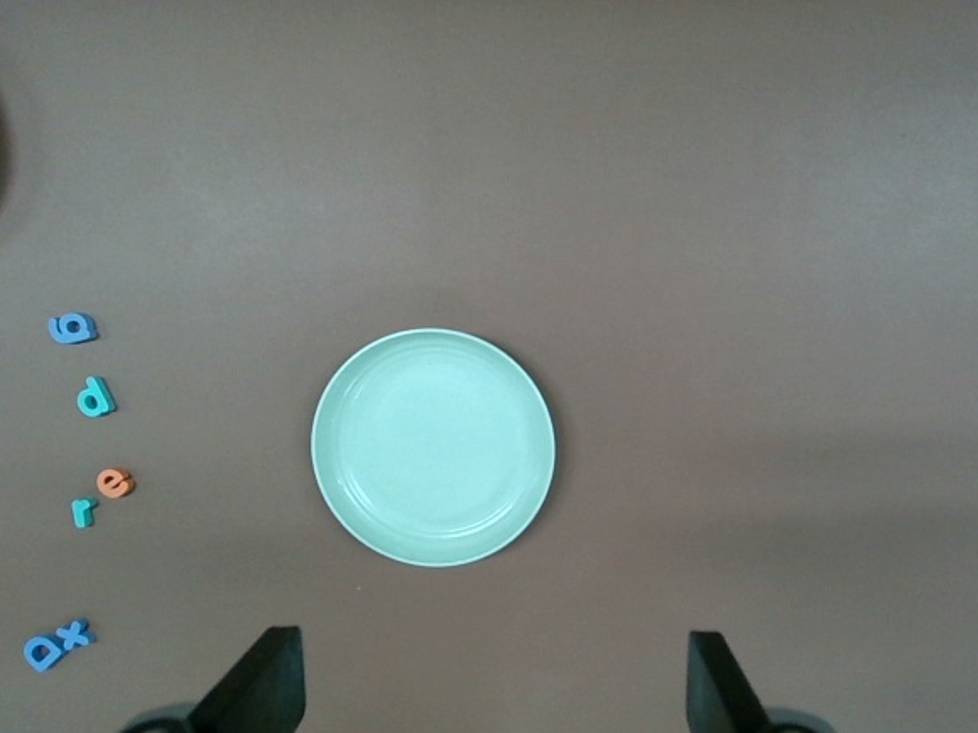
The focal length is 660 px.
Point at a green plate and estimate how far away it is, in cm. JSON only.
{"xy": [433, 446], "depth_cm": 55.2}
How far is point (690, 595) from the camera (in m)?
0.57
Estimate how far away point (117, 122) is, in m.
0.52
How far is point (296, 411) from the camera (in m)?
0.56
